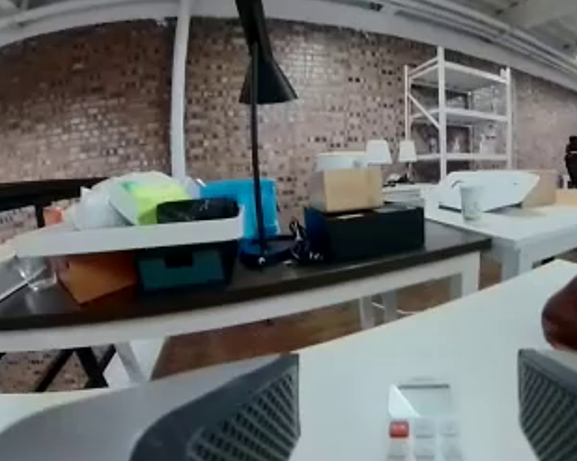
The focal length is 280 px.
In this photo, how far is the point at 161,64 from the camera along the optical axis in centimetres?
237.6

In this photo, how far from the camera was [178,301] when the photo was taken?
1.448ft

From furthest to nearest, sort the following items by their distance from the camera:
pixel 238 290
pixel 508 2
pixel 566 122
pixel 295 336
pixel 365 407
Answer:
pixel 566 122 > pixel 508 2 > pixel 295 336 > pixel 238 290 > pixel 365 407

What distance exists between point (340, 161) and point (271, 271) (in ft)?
2.180

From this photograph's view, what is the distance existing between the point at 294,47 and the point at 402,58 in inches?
44.88

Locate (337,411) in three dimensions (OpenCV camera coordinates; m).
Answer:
(0.024, 0.122, 0.175)

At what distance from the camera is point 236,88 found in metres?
2.474

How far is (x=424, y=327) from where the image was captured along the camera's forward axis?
0.798 ft

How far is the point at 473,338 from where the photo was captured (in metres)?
0.205

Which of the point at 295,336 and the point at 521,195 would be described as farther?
the point at 295,336

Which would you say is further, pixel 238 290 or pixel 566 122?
pixel 566 122

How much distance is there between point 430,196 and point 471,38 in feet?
10.604

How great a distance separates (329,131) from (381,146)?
0.816 meters

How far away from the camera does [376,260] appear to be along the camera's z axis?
0.485m

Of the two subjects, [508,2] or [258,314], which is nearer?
[258,314]

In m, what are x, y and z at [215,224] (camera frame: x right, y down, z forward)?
(-0.107, -0.008, 0.443)

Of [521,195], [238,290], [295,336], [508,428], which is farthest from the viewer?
[295,336]

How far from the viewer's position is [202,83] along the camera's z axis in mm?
2439

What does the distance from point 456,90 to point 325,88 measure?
159.5 cm

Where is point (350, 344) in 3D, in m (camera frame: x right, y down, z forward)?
(0.050, 0.105, 0.247)

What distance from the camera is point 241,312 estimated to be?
1.542ft

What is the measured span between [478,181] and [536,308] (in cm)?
82.7

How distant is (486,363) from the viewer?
171 mm
